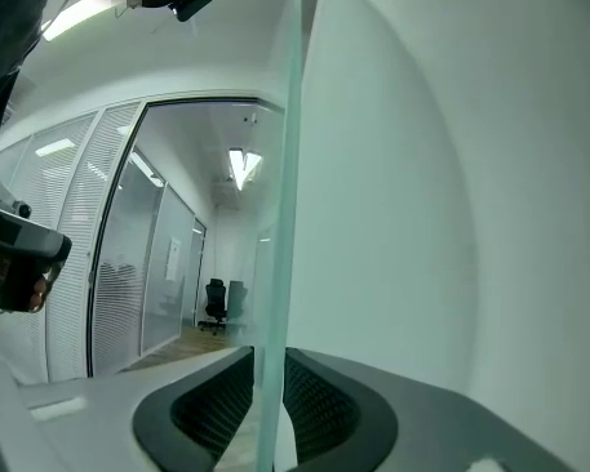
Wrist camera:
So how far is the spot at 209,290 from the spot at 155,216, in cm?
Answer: 219.5 cm
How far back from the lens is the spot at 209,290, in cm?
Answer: 346.3 cm
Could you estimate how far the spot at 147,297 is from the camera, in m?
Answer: 1.628 m
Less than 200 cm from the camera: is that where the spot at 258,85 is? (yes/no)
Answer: yes
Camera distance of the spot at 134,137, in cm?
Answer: 94.2 cm
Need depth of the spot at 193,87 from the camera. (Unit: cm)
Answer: 107.9 cm
